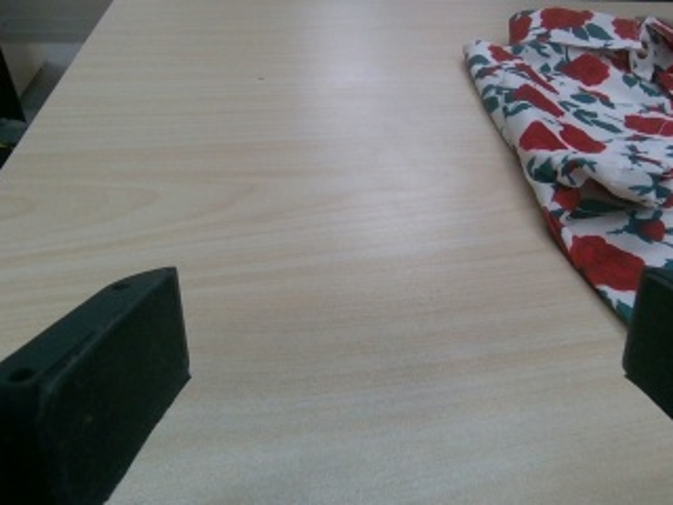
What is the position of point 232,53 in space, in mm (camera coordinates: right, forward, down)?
(-76, 340, -147)

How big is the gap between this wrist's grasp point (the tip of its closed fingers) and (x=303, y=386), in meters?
0.048

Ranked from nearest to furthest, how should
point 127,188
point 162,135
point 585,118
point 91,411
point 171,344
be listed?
point 91,411 < point 171,344 < point 127,188 < point 162,135 < point 585,118

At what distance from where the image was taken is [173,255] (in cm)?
17.9

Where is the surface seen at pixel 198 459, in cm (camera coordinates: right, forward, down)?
(-3.6, 12.2, 5.5)

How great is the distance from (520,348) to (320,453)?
75 mm

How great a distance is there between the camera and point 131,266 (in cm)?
17.4

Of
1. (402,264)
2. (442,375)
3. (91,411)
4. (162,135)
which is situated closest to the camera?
(91,411)

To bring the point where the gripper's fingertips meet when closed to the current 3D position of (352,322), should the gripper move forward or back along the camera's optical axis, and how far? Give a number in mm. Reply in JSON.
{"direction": "forward", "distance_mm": 44}

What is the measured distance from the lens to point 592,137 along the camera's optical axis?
248 millimetres

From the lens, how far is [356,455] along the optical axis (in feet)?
0.403

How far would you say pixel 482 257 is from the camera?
183 mm

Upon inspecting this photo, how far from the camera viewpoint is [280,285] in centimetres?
16.9

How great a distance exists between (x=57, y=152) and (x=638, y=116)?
1.097ft

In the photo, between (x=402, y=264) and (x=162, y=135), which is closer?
(x=402, y=264)

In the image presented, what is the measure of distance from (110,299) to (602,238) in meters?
0.186

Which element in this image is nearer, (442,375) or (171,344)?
(171,344)

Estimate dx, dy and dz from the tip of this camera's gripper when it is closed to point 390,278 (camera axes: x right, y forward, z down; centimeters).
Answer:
(0.5, 5.9, 0.2)

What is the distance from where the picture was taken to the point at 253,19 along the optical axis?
403mm

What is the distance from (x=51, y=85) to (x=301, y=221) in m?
1.845

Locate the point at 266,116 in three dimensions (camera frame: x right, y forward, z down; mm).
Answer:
(-40, 267, -79)

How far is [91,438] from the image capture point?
0.205 feet

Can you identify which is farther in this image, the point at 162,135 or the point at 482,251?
the point at 162,135

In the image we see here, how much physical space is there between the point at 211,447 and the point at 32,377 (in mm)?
78

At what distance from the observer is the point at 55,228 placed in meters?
0.189

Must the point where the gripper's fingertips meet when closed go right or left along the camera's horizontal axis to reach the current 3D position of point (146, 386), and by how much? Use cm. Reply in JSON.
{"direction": "left", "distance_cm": 4.7}

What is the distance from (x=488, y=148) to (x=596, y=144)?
0.058 m
